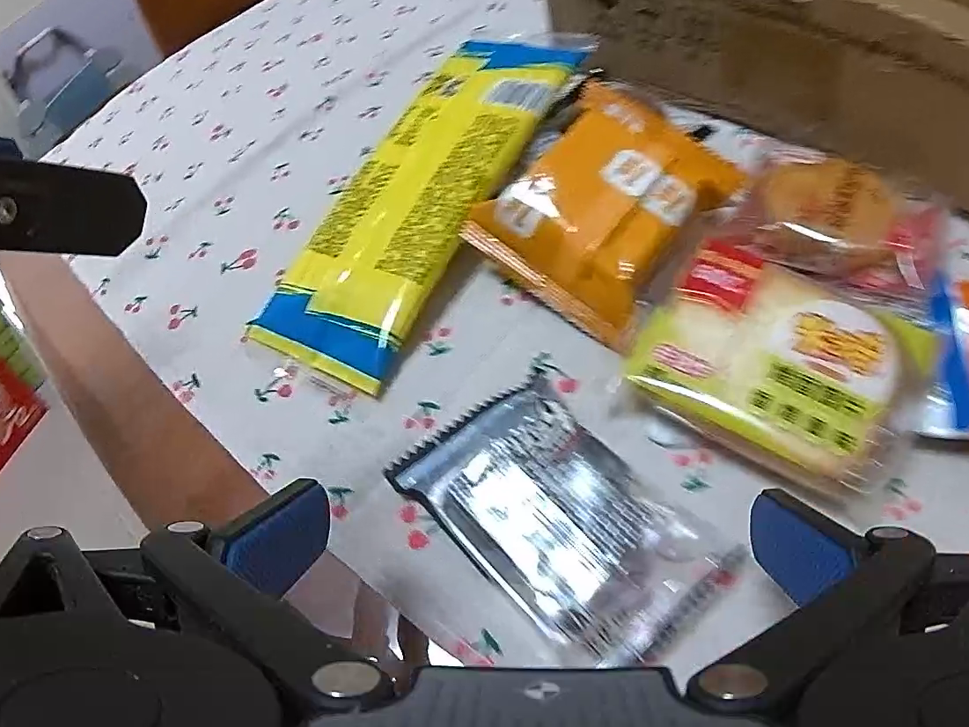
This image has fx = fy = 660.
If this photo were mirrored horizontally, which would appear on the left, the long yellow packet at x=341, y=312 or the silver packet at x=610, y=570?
the silver packet

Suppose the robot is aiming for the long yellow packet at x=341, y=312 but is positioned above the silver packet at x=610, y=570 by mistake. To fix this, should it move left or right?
left

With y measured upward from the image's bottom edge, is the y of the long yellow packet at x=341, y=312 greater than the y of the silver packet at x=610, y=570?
yes

